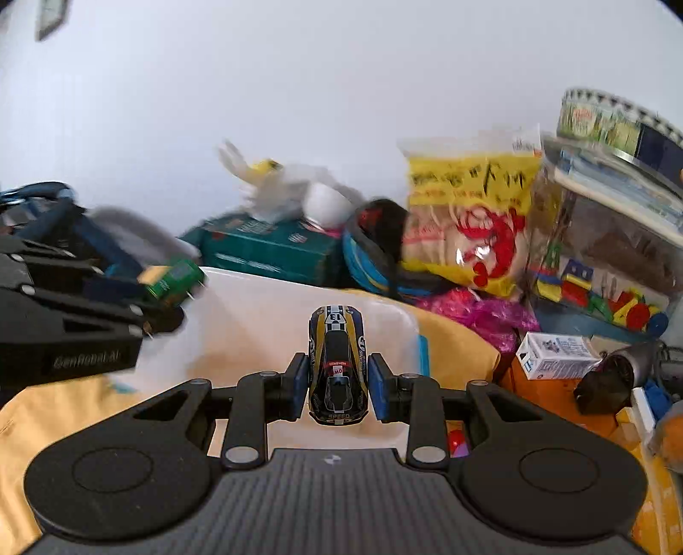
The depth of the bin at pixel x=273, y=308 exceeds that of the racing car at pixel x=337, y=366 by 23 centimeters.
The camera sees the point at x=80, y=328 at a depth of 10 centimeters.
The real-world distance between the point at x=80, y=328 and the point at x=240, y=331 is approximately 29 centimeters.
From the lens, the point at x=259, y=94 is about 59 centimeters away.
